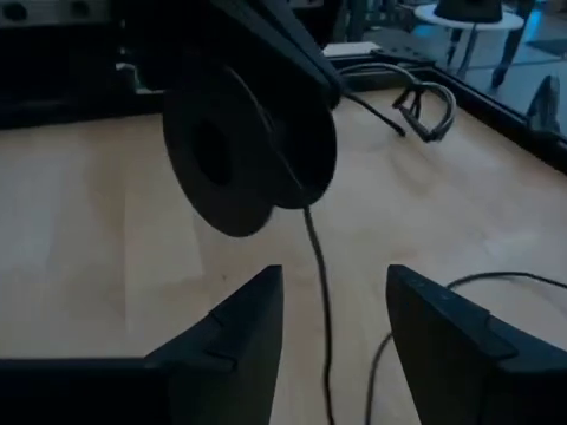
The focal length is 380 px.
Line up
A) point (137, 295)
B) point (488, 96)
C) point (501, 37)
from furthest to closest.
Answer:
point (501, 37), point (488, 96), point (137, 295)

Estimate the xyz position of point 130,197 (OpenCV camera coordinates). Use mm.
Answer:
(-110, -11, 280)

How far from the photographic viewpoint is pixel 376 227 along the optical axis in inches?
10.18

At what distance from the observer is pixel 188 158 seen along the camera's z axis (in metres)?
0.168

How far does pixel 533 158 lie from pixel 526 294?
0.175 metres

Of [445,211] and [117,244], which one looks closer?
[117,244]

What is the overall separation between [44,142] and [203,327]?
13.53 inches

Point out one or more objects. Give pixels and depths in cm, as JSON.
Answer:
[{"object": "puck", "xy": [289, 177], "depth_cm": 14.0}]

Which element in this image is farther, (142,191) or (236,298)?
(142,191)

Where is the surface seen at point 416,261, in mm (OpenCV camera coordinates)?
(82, 30, 234)

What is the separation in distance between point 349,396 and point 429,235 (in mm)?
127

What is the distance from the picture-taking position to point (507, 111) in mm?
362

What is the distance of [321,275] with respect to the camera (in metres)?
0.223

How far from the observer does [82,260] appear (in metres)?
0.231

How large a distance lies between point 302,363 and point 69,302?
0.128m

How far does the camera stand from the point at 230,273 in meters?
0.224

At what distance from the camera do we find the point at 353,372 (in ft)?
0.582

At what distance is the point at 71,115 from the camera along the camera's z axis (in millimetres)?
365
